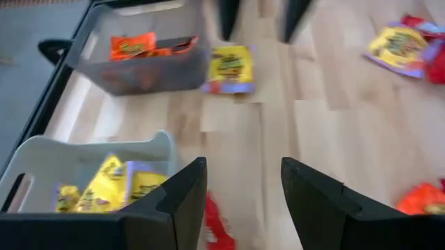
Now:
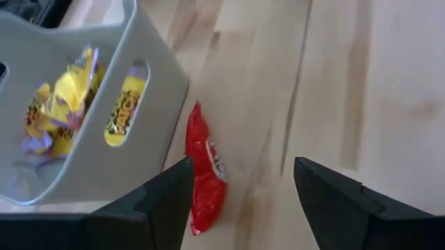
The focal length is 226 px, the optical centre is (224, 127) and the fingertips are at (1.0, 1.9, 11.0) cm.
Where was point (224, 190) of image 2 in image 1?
[235, 245]
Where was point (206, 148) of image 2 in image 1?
[220, 220]
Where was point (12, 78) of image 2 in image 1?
[36, 187]
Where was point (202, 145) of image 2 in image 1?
[217, 219]
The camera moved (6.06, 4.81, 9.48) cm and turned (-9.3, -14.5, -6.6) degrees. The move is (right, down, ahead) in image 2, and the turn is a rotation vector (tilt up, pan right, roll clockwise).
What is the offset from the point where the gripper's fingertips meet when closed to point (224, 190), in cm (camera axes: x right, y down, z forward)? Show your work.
Same point in image 1: (235, 245)
Lens distortion: small
Without the rotation = (235, 245) rotated by (9.3, 14.5, 6.6) degrees = (280, 209)
Parallax in x = 280 - 224 = 56 px
Pixels from centre = 280 - 224 = 56 px
Depth = (focal length * move right - pixels from centre * move ahead) / parallax = (226 * 6.06 - 56 * 9.48) / 56 = (1369.56 - 530.88) / 56 = 838.68 / 56 = 15.0 cm
Right of the camera = (x - centre x) * depth / focal length = (224 - 224) * 15.0 / 226 = 0.0 cm
Down from the camera = (y - centre y) * depth / focal length = (190 - 127) * 15.0 / 226 = 4.2 cm
Offset = (right, down, depth) - fingertips = (0.0, 4.2, 15.0) - (1.0, 1.9, 11.0) = (-1.0, 2.3, 4.0) cm
Between the fingers? no
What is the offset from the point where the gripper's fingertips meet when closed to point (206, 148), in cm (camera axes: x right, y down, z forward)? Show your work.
Same point in image 1: (220, 220)
Lens distortion: small
Without the rotation = (220, 220) rotated by (9.3, 14.5, 6.6) degrees = (268, 183)
Parallax in x = 268 - 206 = 62 px
Pixels from centre = 268 - 224 = 44 px
Depth = (focal length * move right - pixels from centre * move ahead) / parallax = (226 * 6.06 - 44 * 9.48) / 62 = (1369.56 - 417.12) / 62 = 952.44 / 62 = 15.4 cm
Right of the camera = (x - centre x) * depth / focal length = (206 - 224) * 15.4 / 226 = -1.2 cm
Down from the camera = (y - centre y) * depth / focal length = (148 - 127) * 15.4 / 226 = 1.4 cm
Offset = (right, down, depth) - fingertips = (-1.2, 1.4, 15.4) - (1.0, 1.9, 11.0) = (-2.2, -0.5, 4.4) cm
Between the fingers? no
